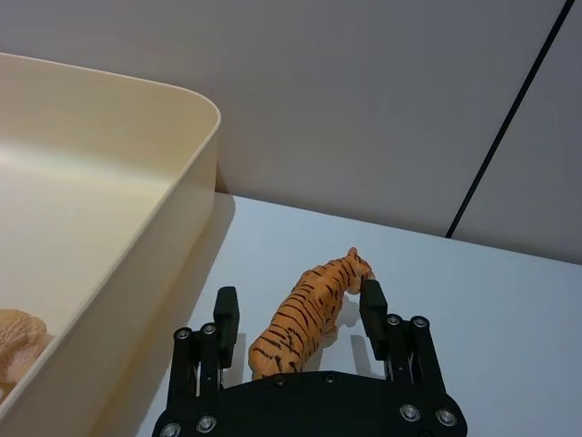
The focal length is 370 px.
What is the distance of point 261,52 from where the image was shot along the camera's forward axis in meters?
0.238

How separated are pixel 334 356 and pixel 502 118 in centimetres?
18.7

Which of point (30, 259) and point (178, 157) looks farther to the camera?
point (178, 157)

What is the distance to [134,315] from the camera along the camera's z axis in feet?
0.530

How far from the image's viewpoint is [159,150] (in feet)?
0.929

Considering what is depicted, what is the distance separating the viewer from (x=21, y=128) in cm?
28.8

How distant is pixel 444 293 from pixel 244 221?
0.153m

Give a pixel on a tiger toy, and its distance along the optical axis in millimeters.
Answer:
(306, 320), 159 millimeters

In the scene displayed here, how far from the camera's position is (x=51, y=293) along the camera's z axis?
214 mm

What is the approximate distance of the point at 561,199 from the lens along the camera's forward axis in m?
0.266

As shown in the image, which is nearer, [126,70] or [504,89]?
[504,89]

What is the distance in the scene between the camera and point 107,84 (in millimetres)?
262

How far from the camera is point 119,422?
165 mm

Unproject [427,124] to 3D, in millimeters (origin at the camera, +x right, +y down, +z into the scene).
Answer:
(93, -64, 249)

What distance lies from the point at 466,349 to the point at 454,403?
0.449ft

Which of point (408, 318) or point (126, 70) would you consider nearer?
point (408, 318)

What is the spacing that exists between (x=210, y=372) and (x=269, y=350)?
25 millimetres

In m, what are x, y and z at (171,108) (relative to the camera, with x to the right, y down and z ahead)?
(-0.087, -0.080, 0.264)
